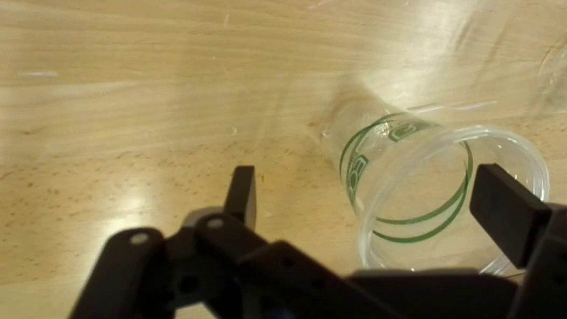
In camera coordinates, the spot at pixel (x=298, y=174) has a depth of 0.28 m.
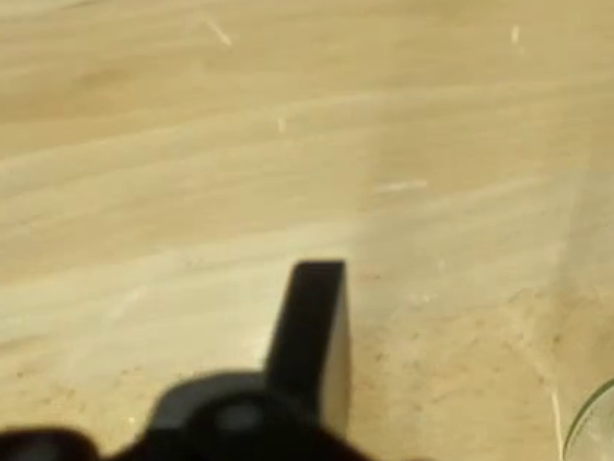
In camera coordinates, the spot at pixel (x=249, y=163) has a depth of 0.37 m.
